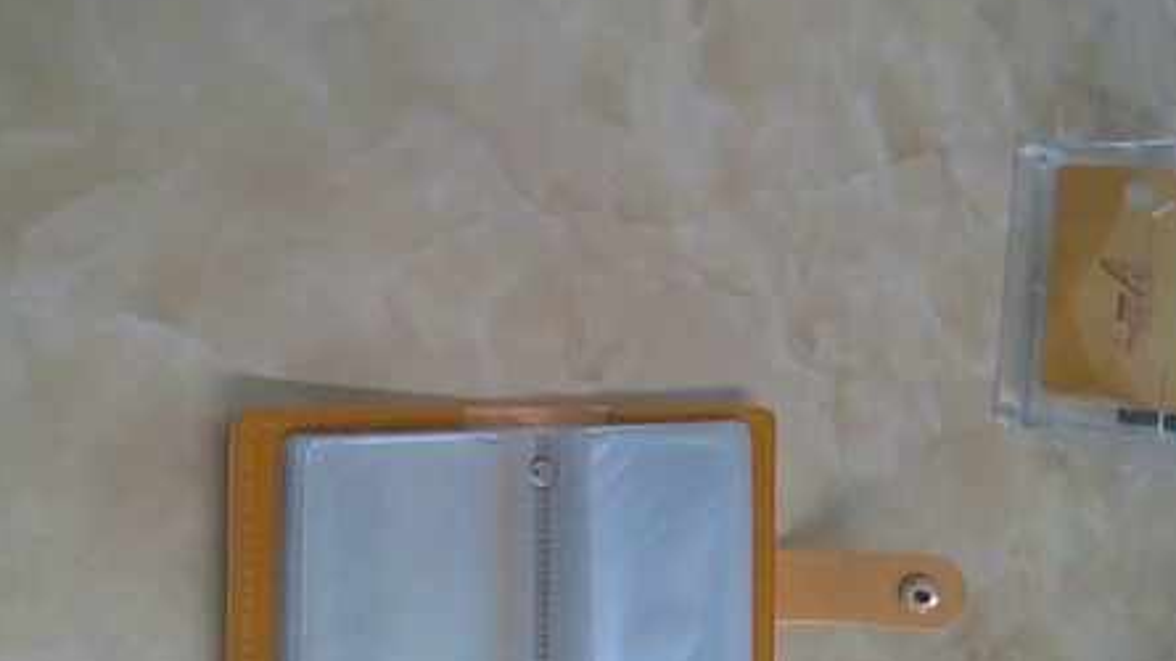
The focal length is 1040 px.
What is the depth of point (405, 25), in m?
0.239
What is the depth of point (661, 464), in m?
0.263
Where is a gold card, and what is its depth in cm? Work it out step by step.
Location: (1132, 337)
Opposite edges: (1129, 406), (1144, 171)
Apparent size = sqrt((1144 - 1129)^2 + (406 - 171)^2) = 235 px
True size: about 8.5 cm
Distance from the camera = focal length * true size / apparent size = 1040 * 8.5 / 235 = 37.6 cm
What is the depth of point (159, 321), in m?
0.205
